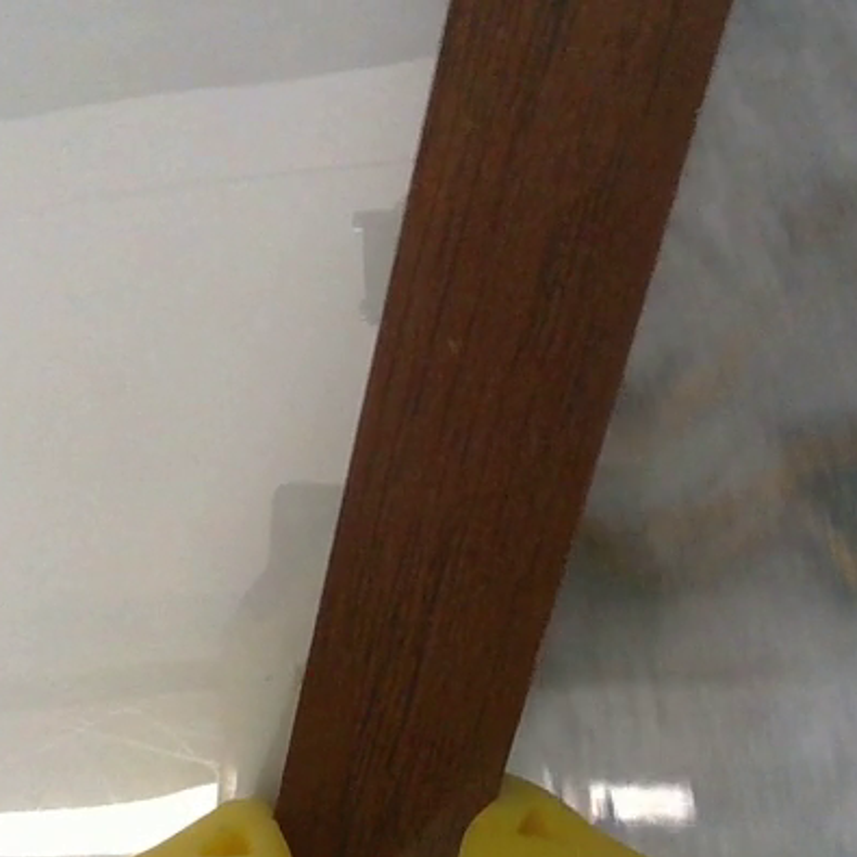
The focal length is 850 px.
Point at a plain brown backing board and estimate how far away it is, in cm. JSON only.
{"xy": [563, 103], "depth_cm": 6.8}
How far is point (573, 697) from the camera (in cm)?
11.3
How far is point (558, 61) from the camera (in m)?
0.07
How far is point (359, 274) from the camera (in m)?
0.10
